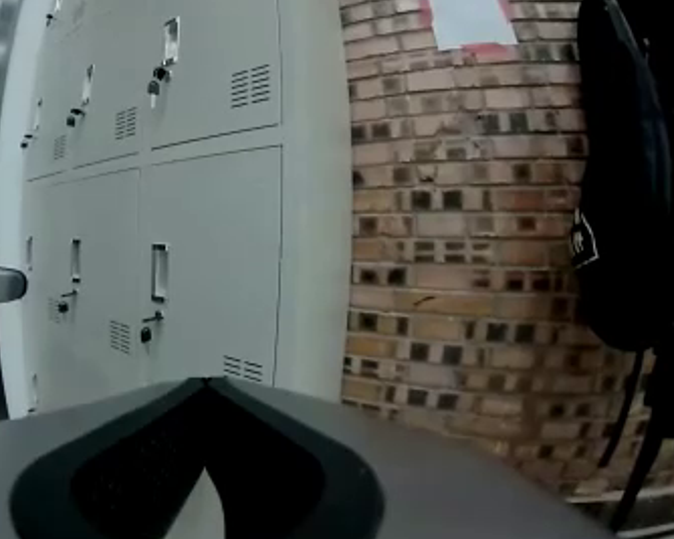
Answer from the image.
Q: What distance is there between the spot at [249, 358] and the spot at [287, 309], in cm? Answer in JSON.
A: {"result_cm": 9.9}
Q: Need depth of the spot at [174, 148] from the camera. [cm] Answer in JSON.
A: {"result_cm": 43.7}
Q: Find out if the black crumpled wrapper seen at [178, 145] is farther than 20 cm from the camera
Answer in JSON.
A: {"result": null}
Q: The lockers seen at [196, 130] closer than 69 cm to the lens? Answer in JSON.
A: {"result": true}
